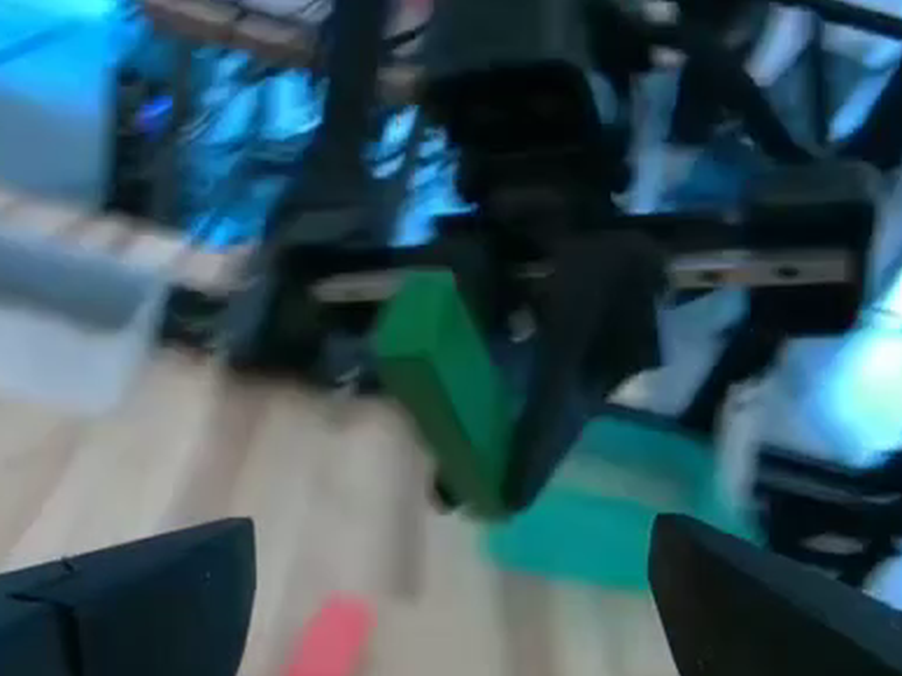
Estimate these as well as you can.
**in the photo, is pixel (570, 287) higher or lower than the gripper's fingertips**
Higher.

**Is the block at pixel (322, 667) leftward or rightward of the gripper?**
Left.

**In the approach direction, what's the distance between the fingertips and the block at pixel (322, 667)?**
~0.227 m.

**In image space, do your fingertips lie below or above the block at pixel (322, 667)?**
Above.

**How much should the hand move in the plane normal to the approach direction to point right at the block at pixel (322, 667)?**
Left: 0.043 m, down: 0.199 m.

